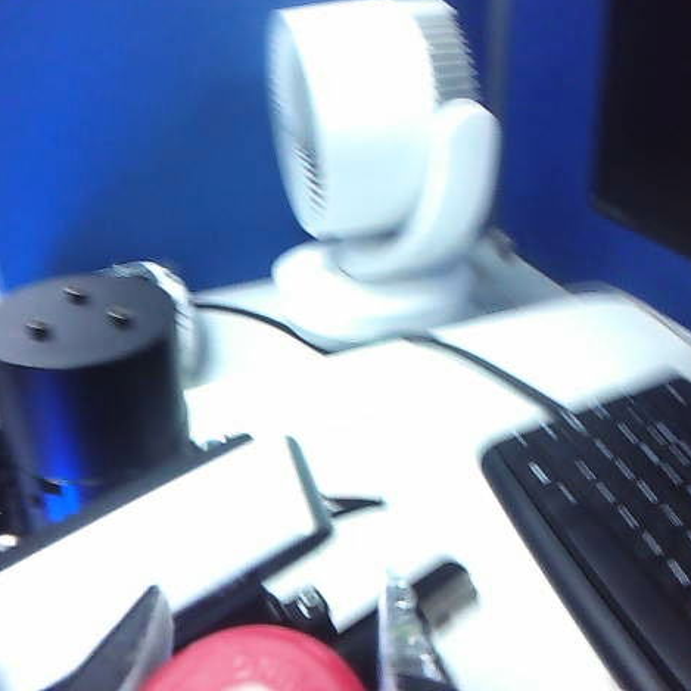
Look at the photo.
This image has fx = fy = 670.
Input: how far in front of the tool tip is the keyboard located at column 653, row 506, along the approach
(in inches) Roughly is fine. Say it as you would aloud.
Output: eight inches
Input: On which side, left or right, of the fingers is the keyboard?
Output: right
